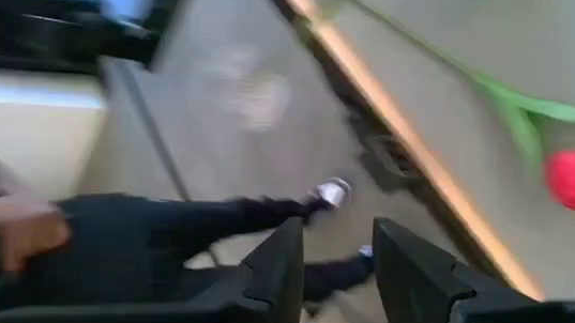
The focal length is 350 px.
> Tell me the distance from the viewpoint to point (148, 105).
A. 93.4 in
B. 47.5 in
A
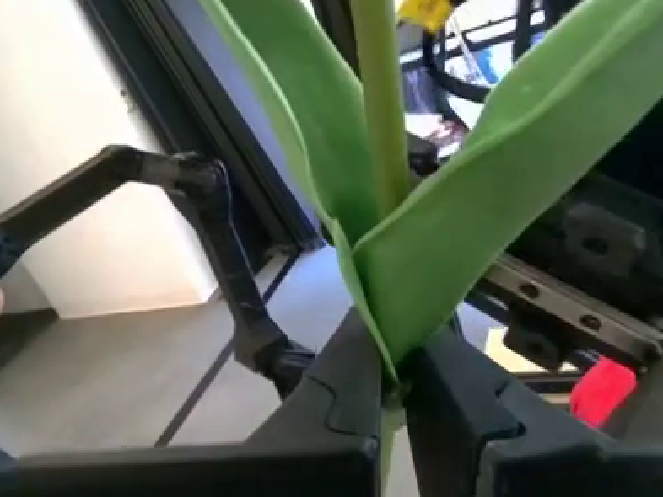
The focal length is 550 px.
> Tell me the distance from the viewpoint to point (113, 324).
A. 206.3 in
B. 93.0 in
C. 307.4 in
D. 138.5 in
D
